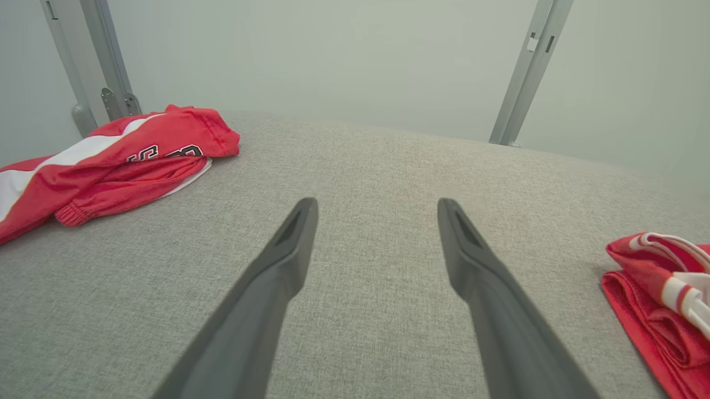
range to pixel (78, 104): 67.2 cm
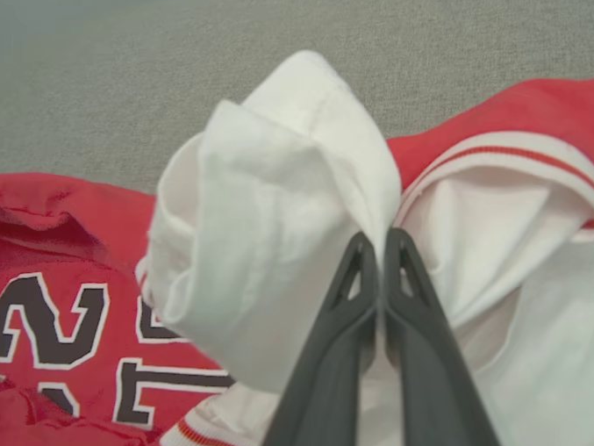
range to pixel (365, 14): 25.8 cm
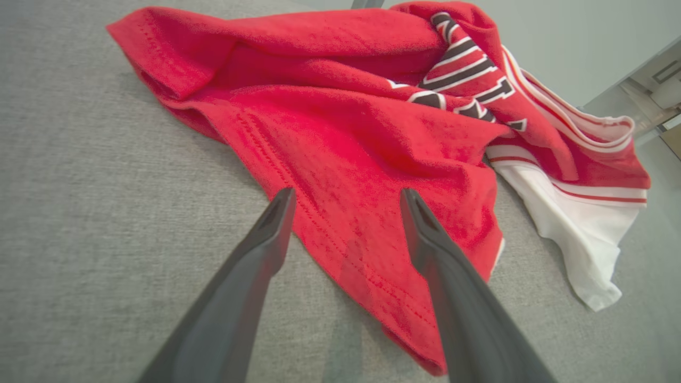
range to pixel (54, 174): 10.7 cm
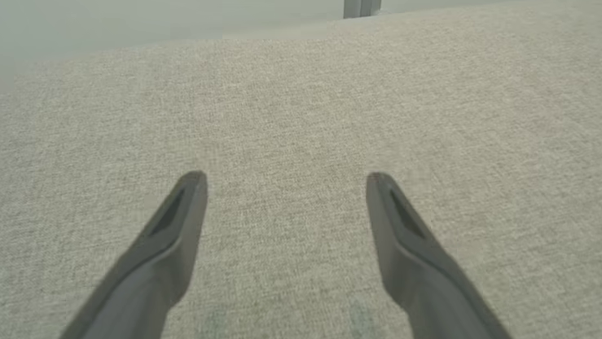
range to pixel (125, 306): 6.8 cm
